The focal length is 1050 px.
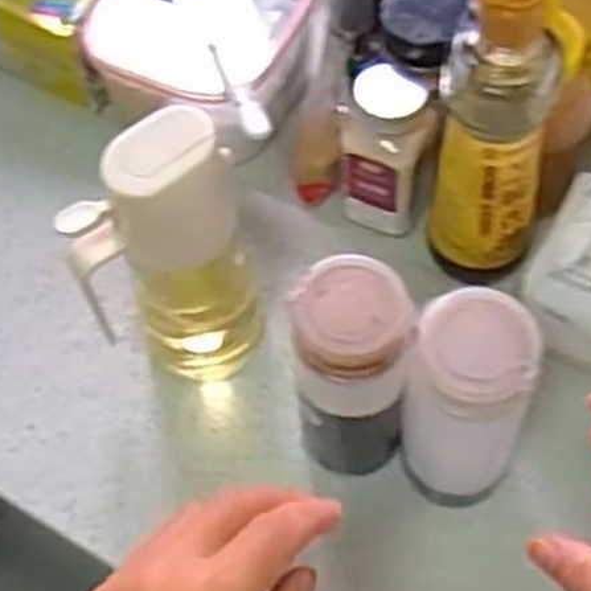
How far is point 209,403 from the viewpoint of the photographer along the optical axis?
656mm

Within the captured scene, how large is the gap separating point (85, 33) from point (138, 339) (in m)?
0.205

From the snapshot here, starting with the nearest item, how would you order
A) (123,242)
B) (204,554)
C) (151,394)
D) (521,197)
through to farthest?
(204,554) → (123,242) → (521,197) → (151,394)

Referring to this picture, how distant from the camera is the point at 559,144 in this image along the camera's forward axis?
617mm

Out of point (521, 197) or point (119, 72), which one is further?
point (119, 72)

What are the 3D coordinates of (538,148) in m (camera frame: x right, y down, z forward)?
(0.137, -0.083, 0.590)

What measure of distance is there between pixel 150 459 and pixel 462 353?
0.799ft

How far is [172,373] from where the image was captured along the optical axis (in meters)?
0.667

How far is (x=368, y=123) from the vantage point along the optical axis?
2.065ft

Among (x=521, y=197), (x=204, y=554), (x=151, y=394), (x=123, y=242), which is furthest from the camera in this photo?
(x=151, y=394)

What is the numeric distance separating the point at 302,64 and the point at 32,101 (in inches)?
8.34

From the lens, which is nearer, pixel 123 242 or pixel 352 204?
pixel 123 242

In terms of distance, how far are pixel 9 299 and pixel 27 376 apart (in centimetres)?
6.0

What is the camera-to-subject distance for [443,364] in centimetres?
48.2

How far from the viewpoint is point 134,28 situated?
67.8 cm

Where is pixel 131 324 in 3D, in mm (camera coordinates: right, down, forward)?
(-107, 19, 682)

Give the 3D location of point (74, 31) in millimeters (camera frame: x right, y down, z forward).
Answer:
(-148, -177, 691)

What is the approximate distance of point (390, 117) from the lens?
0.620m

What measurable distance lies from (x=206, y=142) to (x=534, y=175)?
19.6 centimetres

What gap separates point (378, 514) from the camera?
61.8 cm

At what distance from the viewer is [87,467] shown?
645 mm

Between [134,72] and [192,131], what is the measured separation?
0.545 ft

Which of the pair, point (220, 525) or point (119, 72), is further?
point (119, 72)
